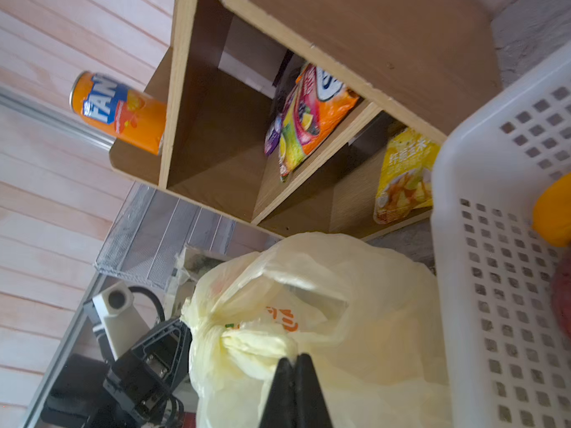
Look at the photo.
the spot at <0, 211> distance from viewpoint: 753 millimetres
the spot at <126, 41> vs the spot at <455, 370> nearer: the spot at <455, 370>
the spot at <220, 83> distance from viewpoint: 532 millimetres
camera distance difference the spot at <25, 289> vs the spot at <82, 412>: 386 millimetres
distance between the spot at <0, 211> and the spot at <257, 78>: 761 millimetres
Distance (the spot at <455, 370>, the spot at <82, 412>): 413 millimetres
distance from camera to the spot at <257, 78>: 595 millimetres
